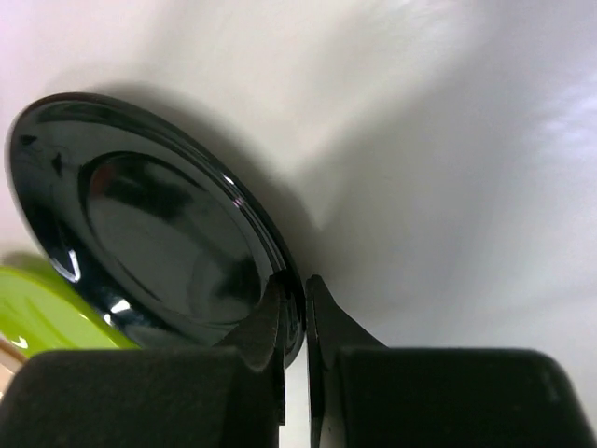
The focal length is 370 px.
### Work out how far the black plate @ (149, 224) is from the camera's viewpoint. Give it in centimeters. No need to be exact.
16 cm

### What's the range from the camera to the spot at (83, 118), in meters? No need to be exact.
0.13 m

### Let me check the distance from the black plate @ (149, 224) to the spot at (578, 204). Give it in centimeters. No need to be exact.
15 cm

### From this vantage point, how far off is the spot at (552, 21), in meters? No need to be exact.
0.08 m

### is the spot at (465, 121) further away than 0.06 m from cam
yes

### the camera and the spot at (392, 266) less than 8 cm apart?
no

